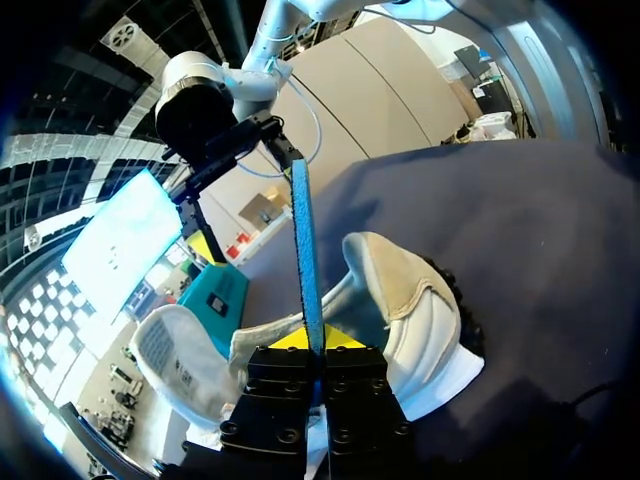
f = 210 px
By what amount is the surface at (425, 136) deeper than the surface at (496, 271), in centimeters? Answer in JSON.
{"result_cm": 190.1}
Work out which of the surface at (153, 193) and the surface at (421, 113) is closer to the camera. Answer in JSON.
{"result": "surface at (153, 193)"}
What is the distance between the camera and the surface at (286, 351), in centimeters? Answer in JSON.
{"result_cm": 8.5}
